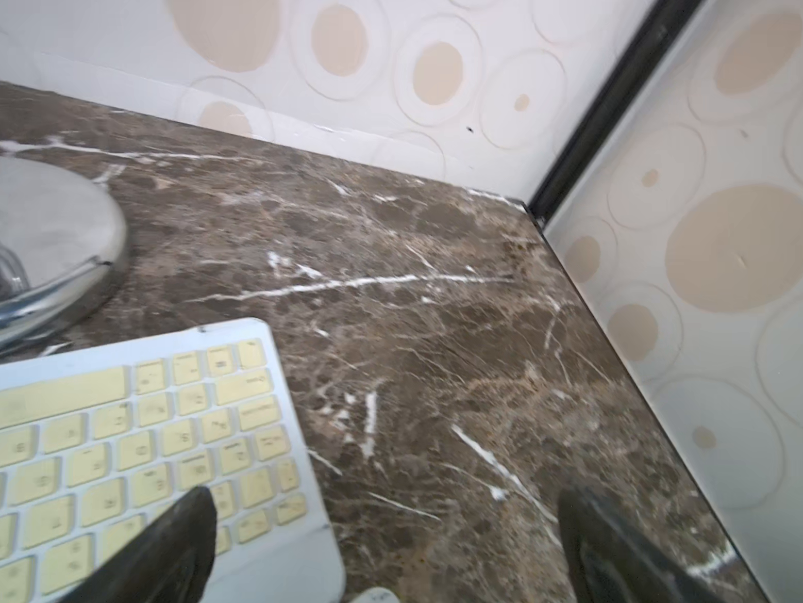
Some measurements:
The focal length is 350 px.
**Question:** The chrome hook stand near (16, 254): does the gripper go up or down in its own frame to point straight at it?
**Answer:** up

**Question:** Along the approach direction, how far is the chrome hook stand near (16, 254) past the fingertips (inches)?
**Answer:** about 4.4 inches

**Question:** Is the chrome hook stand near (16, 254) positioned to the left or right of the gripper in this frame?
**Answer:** left

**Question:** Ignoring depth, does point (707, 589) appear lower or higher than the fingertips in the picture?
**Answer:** lower

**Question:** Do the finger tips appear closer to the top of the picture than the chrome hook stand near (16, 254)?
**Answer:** no

